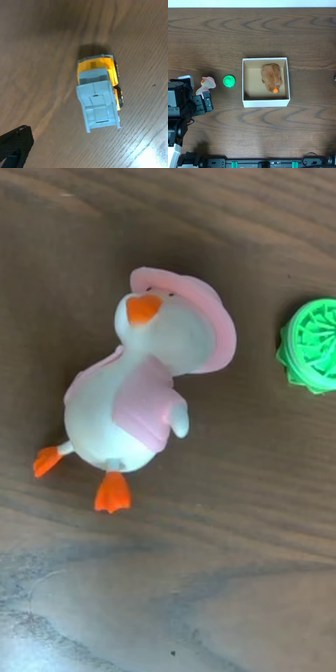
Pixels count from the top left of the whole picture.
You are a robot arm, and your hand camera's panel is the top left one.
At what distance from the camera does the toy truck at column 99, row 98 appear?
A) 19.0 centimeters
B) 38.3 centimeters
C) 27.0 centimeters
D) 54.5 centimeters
A)
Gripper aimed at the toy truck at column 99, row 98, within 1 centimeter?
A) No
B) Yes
A)
